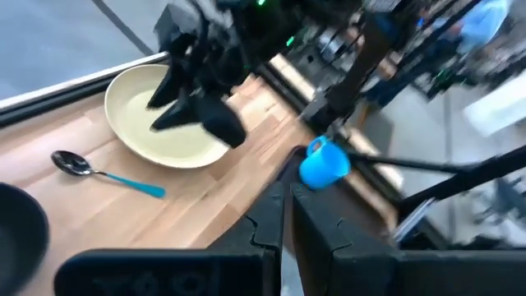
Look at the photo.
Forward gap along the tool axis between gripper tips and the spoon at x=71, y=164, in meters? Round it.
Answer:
Approximately 0.27 meters.
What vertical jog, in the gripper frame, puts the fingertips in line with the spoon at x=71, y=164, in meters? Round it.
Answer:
0.10 meters down.
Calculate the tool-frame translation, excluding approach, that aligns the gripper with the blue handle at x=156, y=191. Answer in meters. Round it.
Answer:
0.20 meters left / 0.17 meters down.
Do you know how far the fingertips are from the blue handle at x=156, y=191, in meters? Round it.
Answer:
Approximately 0.41 meters.
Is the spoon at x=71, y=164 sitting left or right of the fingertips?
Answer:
Left.
